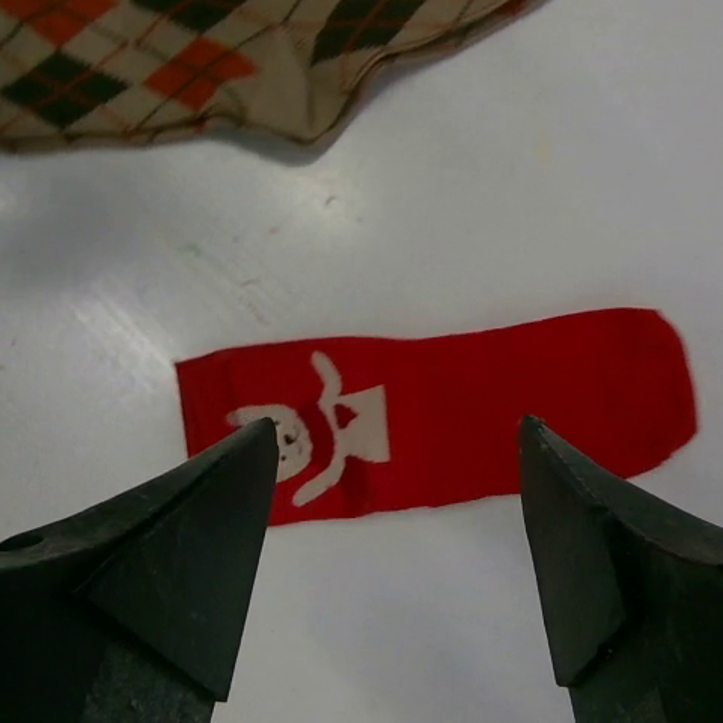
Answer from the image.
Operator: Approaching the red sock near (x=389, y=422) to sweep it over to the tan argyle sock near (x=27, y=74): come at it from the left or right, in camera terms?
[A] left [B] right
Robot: B
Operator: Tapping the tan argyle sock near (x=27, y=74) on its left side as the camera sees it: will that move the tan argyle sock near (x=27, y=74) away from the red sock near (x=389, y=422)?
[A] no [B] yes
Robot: A
